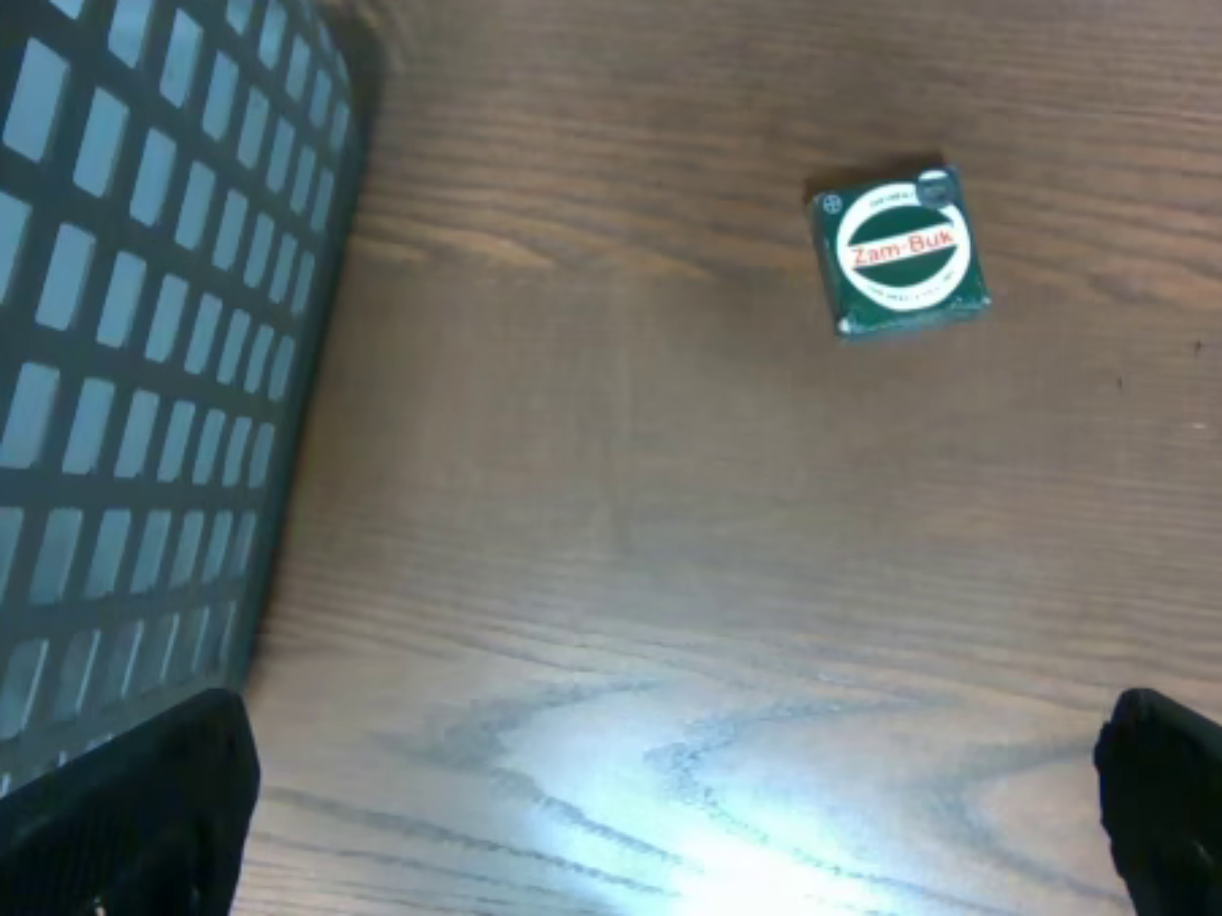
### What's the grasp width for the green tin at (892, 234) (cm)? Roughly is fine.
6cm

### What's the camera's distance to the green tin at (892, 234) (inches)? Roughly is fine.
15in

